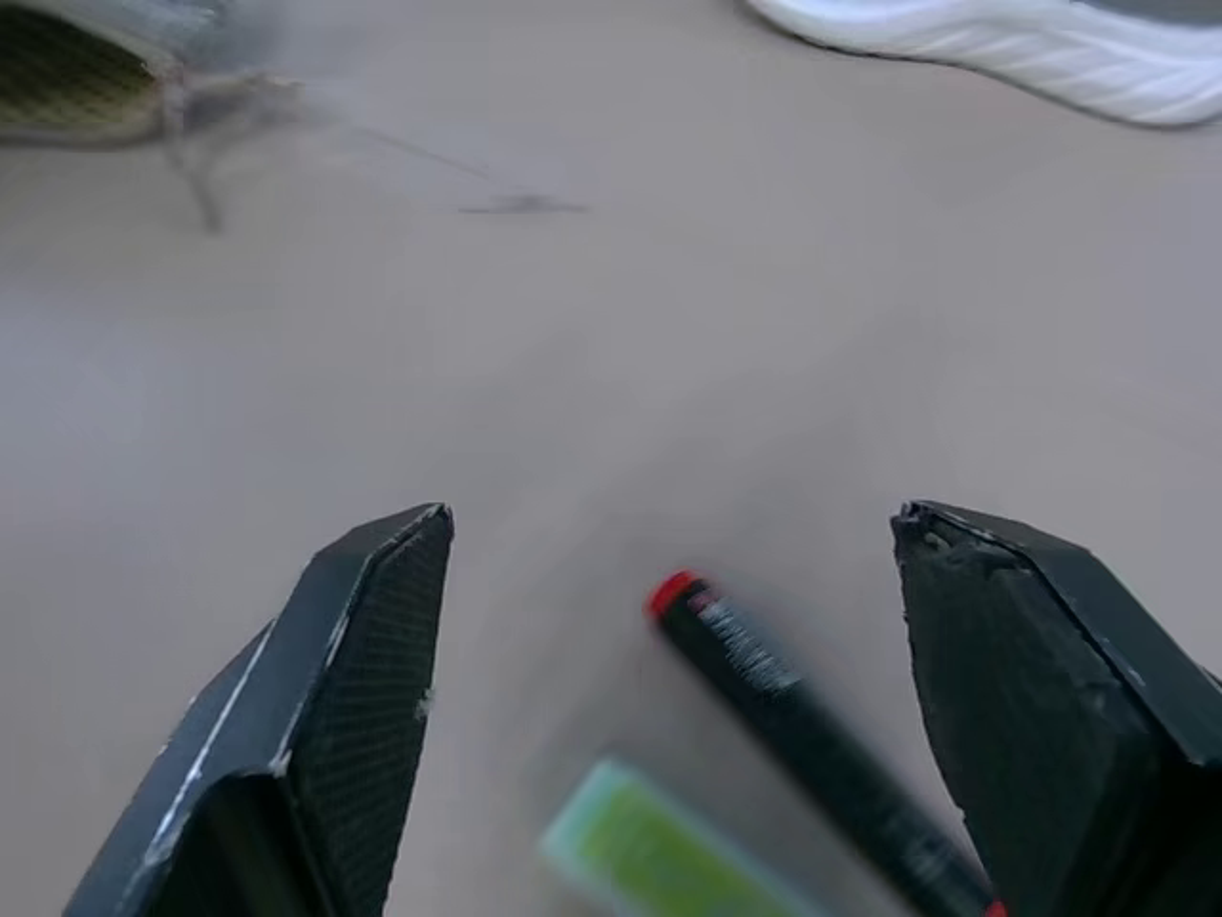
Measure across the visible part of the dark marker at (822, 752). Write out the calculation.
Physical span ~ 1.5 cm
Endpoints: (794, 779), (848, 730)
Span in the image = sqrt((848 - 794)**2 + (779 - 730)**2) = 73 px
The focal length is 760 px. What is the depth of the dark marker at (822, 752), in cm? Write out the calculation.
Distance from the camera = focal length * physical span / span in the image = 760 * 1.5 / 73 = 15.6 cm
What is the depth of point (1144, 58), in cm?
28.4
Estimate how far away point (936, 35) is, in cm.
31.0
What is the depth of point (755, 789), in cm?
14.9
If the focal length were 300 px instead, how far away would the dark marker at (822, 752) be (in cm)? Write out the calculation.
Distance from the camera = focal length * physical span / span in the image = 300 * 1.5 / 73 = 6.2 cm
